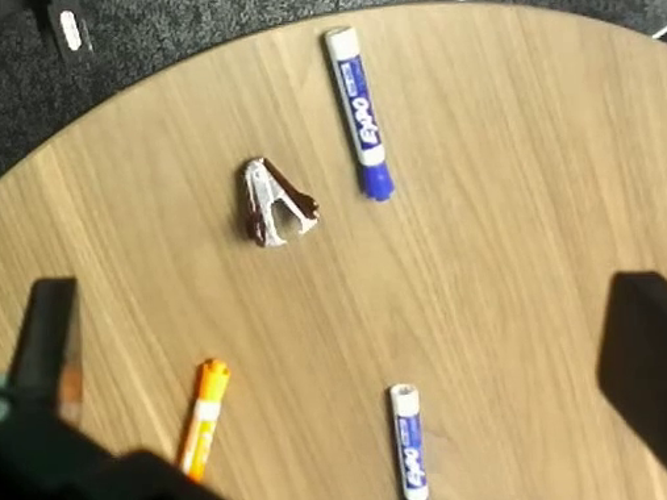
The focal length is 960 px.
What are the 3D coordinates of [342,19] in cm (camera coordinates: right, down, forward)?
(0.5, -15.2, 63.7)

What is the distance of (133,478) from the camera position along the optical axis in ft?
0.307

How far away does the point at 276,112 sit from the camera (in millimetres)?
636

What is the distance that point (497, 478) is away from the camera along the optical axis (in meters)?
0.782

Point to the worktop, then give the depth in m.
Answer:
(517, 250), 0.726 m

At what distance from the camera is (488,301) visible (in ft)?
2.399

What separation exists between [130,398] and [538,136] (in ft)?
1.109

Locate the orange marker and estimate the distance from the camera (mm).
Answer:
[201, 417], 677 mm

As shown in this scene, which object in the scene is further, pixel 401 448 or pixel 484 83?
pixel 401 448

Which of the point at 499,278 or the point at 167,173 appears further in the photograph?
the point at 499,278

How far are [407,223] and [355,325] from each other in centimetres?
8.2

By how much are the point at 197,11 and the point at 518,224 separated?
771 mm

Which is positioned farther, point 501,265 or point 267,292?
point 501,265

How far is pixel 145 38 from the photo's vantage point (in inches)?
52.37

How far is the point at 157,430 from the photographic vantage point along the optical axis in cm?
67.6

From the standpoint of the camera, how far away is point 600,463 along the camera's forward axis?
0.807m

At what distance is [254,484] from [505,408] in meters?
0.199

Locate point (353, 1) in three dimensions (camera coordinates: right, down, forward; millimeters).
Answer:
(27, -362, 1419)

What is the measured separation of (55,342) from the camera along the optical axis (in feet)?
0.423
